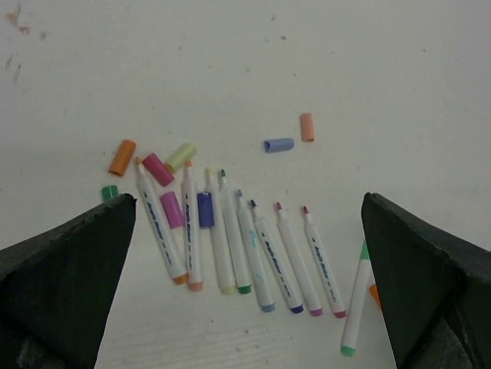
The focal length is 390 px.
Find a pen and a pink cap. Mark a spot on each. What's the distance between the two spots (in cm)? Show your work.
Pen: at (161, 229), depth: about 32.1 cm
Pink cap: at (156, 168), depth: about 33.5 cm
Difference in the image plane: about 5.1 cm
Depth difference = 33.5 - 32.1 = 1.4 cm
Straight-line distance = sqrt(difference in the image plane^2 + depth difference^2) = sqrt(5.1^2 + 1.4^2) = 5.3 cm
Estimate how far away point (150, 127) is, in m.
0.350
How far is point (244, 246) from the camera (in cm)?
35.1
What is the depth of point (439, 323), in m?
0.085
